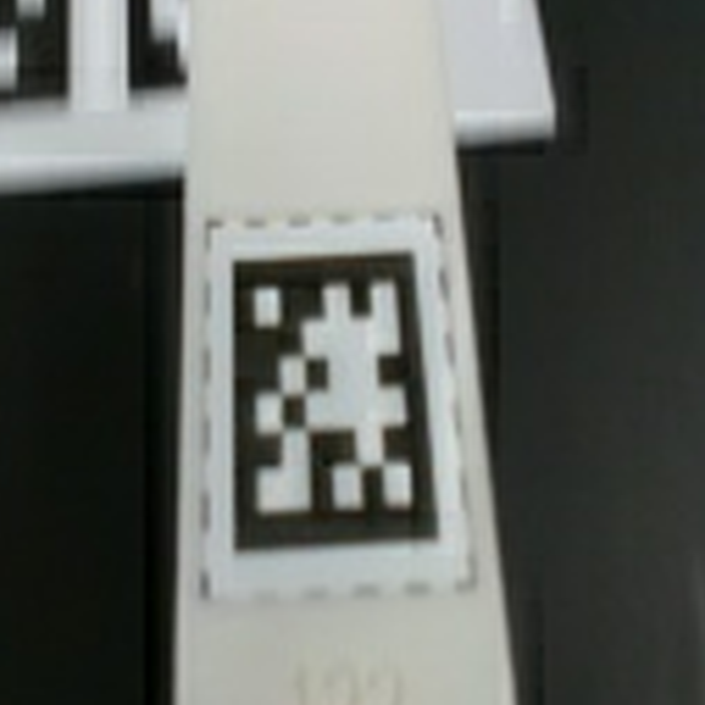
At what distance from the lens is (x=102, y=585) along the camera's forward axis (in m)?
0.166

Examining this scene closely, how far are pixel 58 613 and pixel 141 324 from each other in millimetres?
39

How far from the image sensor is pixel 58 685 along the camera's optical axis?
0.524 feet

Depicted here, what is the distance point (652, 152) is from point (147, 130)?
11.7cm

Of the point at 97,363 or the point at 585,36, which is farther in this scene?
the point at 585,36

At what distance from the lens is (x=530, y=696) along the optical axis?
6.68 inches

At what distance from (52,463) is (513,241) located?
103 millimetres

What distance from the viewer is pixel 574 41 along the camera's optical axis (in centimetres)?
21.8

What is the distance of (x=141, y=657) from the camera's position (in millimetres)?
163

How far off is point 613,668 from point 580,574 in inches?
0.46

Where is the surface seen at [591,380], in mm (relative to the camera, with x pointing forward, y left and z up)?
(191, -51, -3)

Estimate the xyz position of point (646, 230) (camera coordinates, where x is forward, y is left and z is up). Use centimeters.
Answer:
(20.4, -6.6, 1.5)

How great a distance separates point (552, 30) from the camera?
218 mm

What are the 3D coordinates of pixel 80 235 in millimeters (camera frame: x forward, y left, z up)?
(188, 59, 14)

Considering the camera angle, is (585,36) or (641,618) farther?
(585,36)

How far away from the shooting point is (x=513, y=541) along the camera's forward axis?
17.9cm

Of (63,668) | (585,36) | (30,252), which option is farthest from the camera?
(585,36)

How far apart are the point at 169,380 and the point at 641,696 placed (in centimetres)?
9.9

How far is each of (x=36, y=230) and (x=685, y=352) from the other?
14.2 cm

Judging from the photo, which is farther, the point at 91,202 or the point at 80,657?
the point at 91,202

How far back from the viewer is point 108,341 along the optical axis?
18.1 centimetres

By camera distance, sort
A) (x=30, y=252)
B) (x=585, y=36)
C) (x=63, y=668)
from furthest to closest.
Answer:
(x=585, y=36) → (x=30, y=252) → (x=63, y=668)

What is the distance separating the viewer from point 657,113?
0.214 meters
